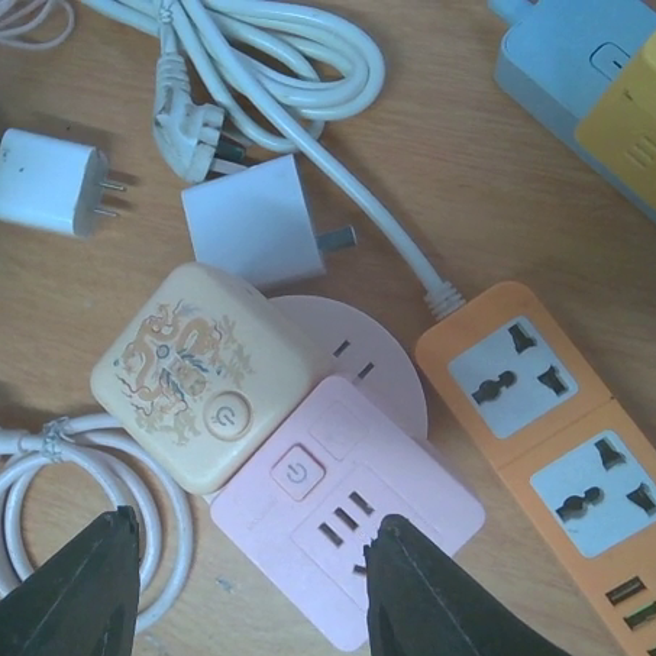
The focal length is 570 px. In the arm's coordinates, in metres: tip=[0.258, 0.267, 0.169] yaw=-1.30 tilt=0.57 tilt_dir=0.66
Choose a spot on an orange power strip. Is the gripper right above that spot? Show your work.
Orange power strip: pixel (620, 520)
Going straight down, the gripper lands at: (312, 478)
Error right in the picture ≈ 0.098 m
Error up in the picture ≈ -0.021 m
Picture right, in the arm's axes = (cos(yaw), sin(yaw)) = (cos(-1.30), sin(-1.30)) = (0.267, -0.964)
Picture up, in the arm's axes = (-sin(yaw), cos(yaw)) = (0.964, 0.267)
Move = error right * picture right + error up * picture up = 0.098 * (0.267, -0.964) + (-0.021) * (0.964, 0.267) = (0.006, -0.100) m
New position = tip + move = (0.258, 0.267) + (0.006, -0.100) = (0.264, 0.167) m
Length of the move = sqrt(0.006^2 + (-0.100)^2) = 0.100 m
Lined up (within 0.02 m)? 0.100 >= 0.02, so no
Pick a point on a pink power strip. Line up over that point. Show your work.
Pink power strip: pixel (304, 507)
Going straight down, the gripper lands at: (312, 478)
Error right in the picture ≈ -0.003 m
Error up in the picture ≈ -0.008 m
Picture right, in the arm's axes = (cos(yaw), sin(yaw)) = (cos(-1.30), sin(-1.30)) = (0.267, -0.964)
Picture up, in the arm's axes = (-sin(yaw), cos(yaw)) = (0.964, 0.267)
Move = error right * picture right + error up * picture up = -0.003 * (0.267, -0.964) + (-0.008) * (0.964, 0.267) = (-0.009, 0.001) m
New position = tip + move = (0.258, 0.267) + (-0.009, 0.001) = (0.249, 0.268) m
Length of the move = sqrt((-0.009)^2 + 0.001^2) = 0.009 m
Lined up to begin with (within 0.02 m)? 0.009 < 0.02, so yes
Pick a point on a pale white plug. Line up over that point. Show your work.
Pale white plug: pixel (47, 180)
Going straight down, the gripper lands at: (312, 478)
Error right in the picture ≈ -0.127 m
Error up in the picture ≈ 0.118 m
Picture right, in the arm's axes = (cos(yaw), sin(yaw)) = (cos(-1.30), sin(-1.30)) = (0.267, -0.964)
Picture up, in the arm's axes = (-sin(yaw), cos(yaw)) = (0.964, 0.267)
Move = error right * picture right + error up * picture up = -0.127 * (0.267, -0.964) + 0.118 * (0.964, 0.267) = (0.080, 0.154) m
New position = tip + move = (0.258, 0.267) + (0.080, 0.154) = (0.338, 0.421) m
Length of the move = sqrt(0.080^2 + 0.154^2) = 0.174 m
Lined up to begin with (within 0.02 m)? 0.174 >= 0.02, so no
